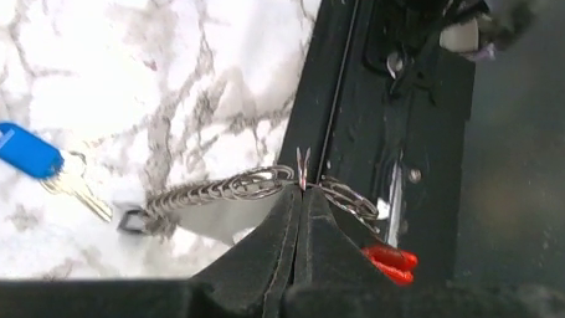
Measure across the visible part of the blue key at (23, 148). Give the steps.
True span ≈ 2.1 cm
Endpoints: (14, 165), (32, 134)
Span in pixels = √((32 - 14)² + (165 - 134)²) = 36 px
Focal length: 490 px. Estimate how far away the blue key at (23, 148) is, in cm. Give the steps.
Depth = focal length × true span / span in pixels = 490 × 2.1 / 36 = 28.6 cm
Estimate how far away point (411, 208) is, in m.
0.39
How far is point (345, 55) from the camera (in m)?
0.42
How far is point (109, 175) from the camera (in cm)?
31.5
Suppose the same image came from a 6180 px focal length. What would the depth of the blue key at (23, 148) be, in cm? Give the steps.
Depth = focal length × true span / span in pixels = 6180 × 2.1 / 36 = 360.5 cm
